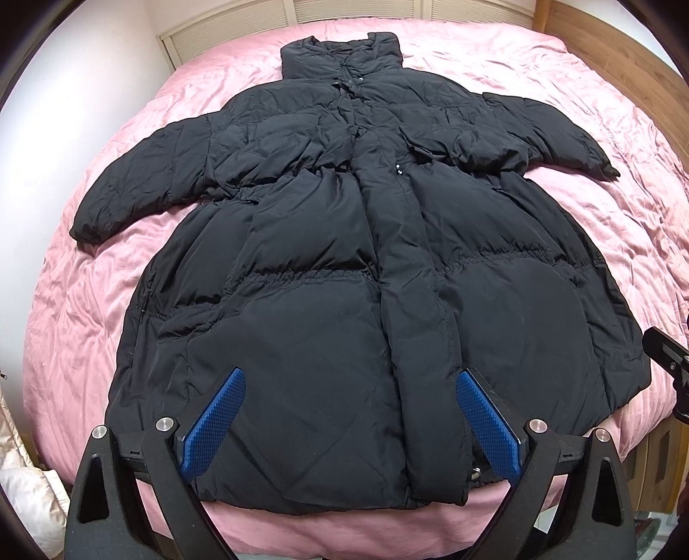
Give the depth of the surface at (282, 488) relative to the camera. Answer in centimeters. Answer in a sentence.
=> From where the picture was taken, the surface at (282, 488) is about 13.8 cm away.
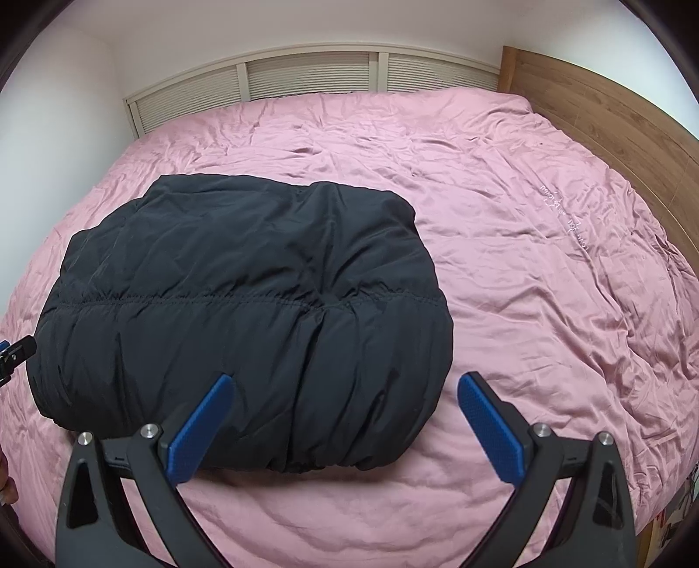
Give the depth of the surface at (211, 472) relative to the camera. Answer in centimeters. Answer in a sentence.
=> From where the picture was taken, the surface at (211, 472) is about 22.4 cm away.
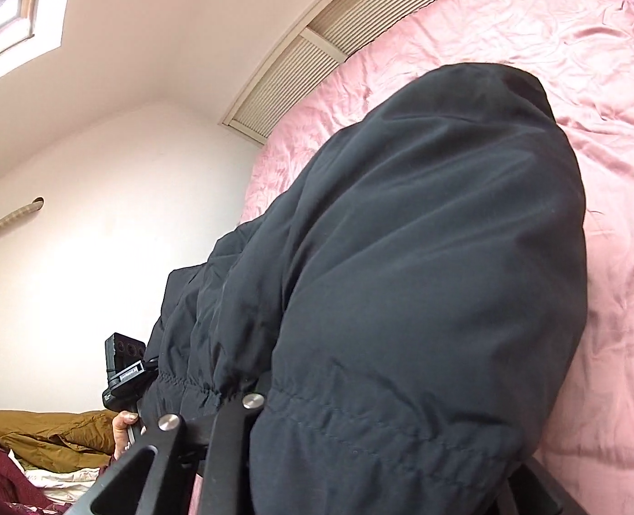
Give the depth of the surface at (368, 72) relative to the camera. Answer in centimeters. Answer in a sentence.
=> From where the picture was taken, the surface at (368, 72) is about 72.0 cm away.
